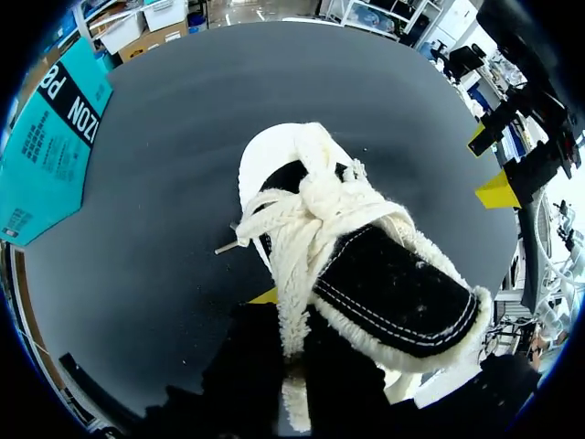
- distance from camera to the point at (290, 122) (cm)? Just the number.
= 18.2
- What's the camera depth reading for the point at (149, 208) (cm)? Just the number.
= 14.0
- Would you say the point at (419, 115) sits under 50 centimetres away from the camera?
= Yep
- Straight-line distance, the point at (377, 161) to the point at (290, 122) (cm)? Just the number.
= 10.1
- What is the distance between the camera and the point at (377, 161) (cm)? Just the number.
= 18.7
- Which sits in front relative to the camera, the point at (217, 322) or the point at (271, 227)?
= point at (271, 227)
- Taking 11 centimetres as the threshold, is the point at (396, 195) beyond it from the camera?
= Yep
